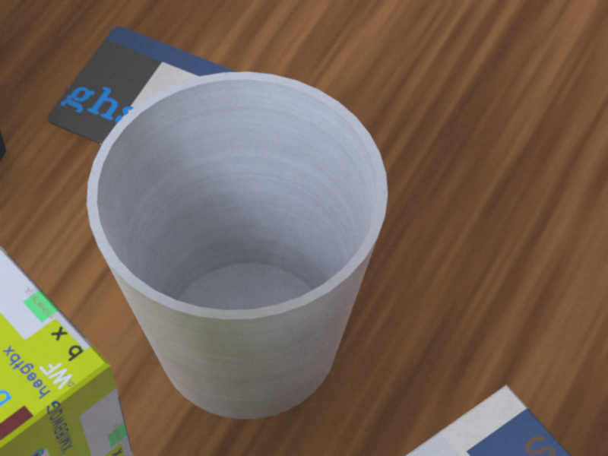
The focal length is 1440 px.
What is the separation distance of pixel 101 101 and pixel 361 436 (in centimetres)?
17.2

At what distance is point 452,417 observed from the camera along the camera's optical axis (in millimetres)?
486

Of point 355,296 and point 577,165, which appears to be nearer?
point 355,296

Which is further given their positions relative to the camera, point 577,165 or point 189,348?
point 577,165

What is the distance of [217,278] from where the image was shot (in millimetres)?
512

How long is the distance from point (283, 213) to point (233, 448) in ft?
0.265

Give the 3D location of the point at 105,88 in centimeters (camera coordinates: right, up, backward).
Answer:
(-7.8, 5.4, -56.3)

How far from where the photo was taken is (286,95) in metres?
0.451

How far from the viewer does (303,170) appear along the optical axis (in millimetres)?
471

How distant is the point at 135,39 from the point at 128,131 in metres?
0.144

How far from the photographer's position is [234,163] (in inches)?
18.77

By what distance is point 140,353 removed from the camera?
50.0 centimetres

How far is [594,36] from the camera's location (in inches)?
22.76

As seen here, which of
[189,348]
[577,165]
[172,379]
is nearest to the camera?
[189,348]

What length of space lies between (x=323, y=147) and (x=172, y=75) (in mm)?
128

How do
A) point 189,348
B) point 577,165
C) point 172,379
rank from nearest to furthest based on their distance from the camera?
point 189,348
point 172,379
point 577,165

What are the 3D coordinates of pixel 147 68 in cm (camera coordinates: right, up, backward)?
(-6.2, 6.3, -56.9)

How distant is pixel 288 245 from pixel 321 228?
0.023 meters

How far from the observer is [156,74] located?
1.859 feet

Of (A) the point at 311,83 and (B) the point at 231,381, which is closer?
(B) the point at 231,381

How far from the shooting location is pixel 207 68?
1.865 ft

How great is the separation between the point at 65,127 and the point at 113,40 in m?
0.046

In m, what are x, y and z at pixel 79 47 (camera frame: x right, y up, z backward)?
(-0.090, 0.072, -0.576)
